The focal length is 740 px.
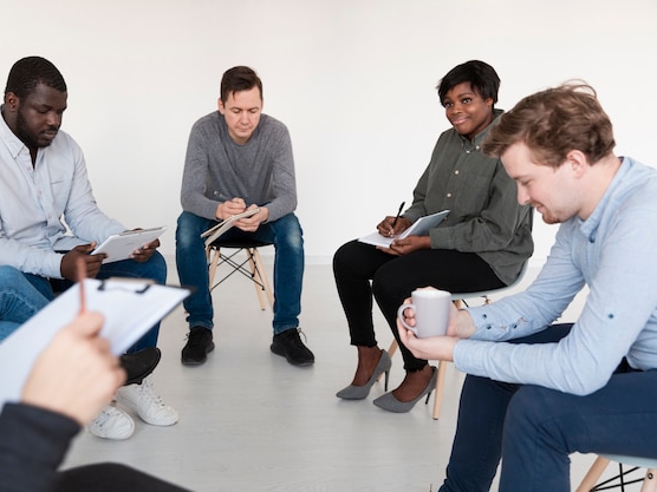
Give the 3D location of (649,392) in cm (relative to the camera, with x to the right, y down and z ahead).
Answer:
(56, 26, 131)

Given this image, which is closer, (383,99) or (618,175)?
(618,175)

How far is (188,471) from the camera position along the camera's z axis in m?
2.02

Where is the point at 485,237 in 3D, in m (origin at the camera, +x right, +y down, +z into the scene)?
(0.50, -0.03, 2.38)

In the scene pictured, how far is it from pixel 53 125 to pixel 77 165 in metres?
0.28

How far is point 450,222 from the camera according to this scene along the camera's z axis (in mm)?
2586

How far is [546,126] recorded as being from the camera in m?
1.40

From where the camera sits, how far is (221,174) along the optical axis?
322 cm

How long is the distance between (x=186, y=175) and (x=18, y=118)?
98cm

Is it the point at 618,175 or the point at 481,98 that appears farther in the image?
the point at 481,98

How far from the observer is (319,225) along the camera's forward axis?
4836 millimetres

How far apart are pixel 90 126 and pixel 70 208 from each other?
82.8 inches

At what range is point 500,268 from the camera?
2.39m

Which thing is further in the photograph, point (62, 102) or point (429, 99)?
point (429, 99)

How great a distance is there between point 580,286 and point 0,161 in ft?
5.56

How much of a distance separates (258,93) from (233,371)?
1.13 metres

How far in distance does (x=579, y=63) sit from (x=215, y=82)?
234 centimetres

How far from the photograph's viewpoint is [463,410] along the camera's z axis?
1688mm

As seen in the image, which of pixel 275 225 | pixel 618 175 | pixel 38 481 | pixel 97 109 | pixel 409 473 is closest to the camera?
pixel 38 481

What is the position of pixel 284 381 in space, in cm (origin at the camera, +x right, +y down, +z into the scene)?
(-16, 50, 274)

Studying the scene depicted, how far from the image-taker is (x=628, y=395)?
1.30 meters

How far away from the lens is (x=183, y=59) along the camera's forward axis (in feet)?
14.8

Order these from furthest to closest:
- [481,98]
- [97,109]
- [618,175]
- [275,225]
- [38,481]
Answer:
[97,109] > [275,225] > [481,98] > [618,175] > [38,481]
